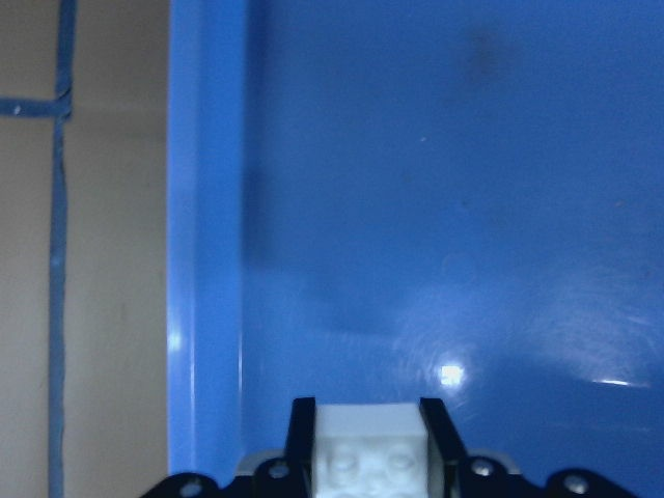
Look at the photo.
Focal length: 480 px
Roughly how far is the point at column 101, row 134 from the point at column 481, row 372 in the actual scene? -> 0.225 meters.
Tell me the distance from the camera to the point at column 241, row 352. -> 0.247 meters.
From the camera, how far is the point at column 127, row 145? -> 0.247 meters.
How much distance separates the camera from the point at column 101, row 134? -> 0.249 meters.
